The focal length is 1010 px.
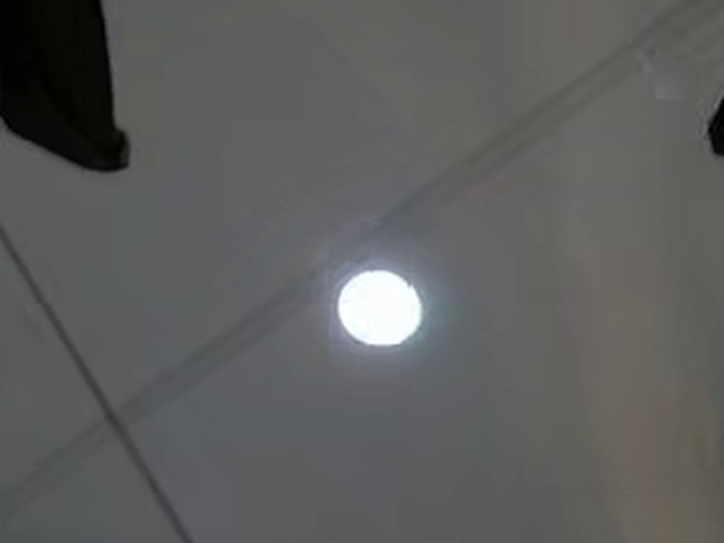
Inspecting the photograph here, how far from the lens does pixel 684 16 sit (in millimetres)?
655

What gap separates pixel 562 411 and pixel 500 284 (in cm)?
8.6

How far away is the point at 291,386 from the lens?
0.621m

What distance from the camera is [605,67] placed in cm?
65.6

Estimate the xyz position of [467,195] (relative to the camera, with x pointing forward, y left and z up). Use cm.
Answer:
(64.6, -6.7, 4.8)

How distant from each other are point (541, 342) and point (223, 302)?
0.200 meters

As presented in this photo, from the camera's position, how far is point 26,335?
65.2 cm

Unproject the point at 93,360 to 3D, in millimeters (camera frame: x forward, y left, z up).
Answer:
(641, 172, -57)

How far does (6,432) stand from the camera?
2.080 ft

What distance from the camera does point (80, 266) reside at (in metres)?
0.660

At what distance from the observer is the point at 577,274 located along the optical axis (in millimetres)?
626

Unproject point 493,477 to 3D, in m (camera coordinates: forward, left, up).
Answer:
(0.598, -0.077, -0.122)

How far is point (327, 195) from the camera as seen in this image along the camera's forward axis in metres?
0.654

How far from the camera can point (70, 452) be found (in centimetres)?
62.4
